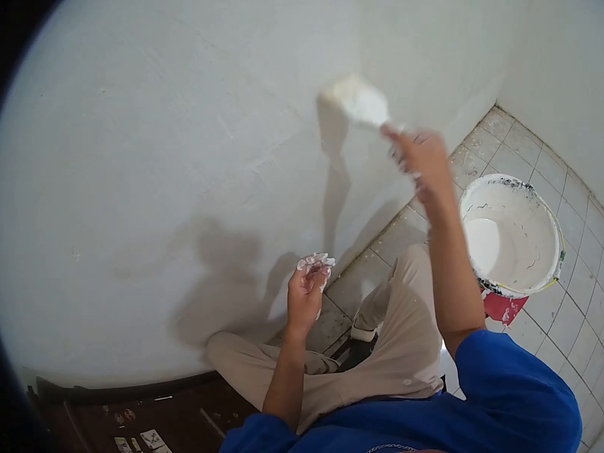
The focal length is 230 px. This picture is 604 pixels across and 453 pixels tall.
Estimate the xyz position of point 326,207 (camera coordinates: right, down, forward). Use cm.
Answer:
(5.9, -4.5, 54.8)

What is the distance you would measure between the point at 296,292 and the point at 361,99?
305mm

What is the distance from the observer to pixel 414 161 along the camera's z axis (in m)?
0.231

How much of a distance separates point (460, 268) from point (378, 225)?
748mm

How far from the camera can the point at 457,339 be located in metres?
0.266

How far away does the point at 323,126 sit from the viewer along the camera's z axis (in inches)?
13.70

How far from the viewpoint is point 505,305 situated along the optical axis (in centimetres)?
42.6

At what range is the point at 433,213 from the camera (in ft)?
0.827

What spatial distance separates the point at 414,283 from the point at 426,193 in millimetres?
281

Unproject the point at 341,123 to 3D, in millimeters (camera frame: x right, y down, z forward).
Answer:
(62, -175, 364)

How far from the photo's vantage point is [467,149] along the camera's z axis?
3.773ft

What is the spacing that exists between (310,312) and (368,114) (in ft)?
0.997

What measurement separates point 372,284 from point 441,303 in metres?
0.771

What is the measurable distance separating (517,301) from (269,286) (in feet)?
2.357

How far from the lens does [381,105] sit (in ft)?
0.893

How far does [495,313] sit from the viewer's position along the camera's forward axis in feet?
1.412

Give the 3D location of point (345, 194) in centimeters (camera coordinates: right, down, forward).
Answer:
(10.8, -8.1, 56.6)

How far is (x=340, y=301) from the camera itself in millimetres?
1025
